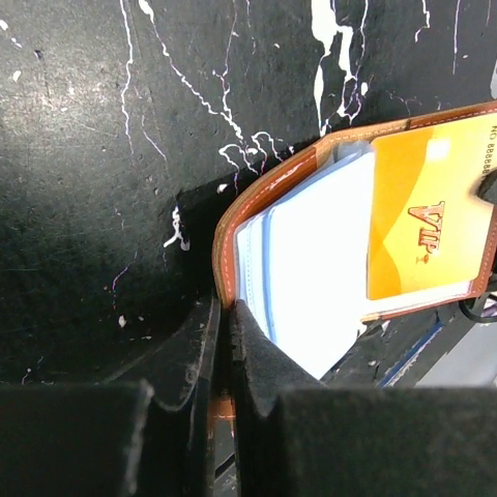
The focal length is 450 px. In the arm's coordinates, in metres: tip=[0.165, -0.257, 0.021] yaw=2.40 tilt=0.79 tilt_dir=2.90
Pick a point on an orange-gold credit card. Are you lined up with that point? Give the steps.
Orange-gold credit card: at (434, 159)
Spot straight below the gripper: (207, 295)
Offset right in the picture ≈ 0.091 m
Offset up in the picture ≈ 0.036 m
Picture right, in the arm's axes = (cos(yaw), sin(yaw)) = (cos(2.40), sin(2.40)) = (-0.737, 0.675)
Picture up, in the arm's axes = (-sin(yaw), cos(yaw)) = (-0.675, -0.737)
Move = offset right × picture right + offset up × picture up = 0.091 × (-0.737, 0.675) + 0.036 × (-0.675, -0.737) = (-0.091, 0.035) m
New position = tip + move = (0.165, -0.257) + (-0.091, 0.035) = (0.074, -0.222) m
Distance to move = √((-0.091)² + 0.035²) = 0.097 m
Lined up (within 0.02 m)? 0.097 ≥ 0.02, so no
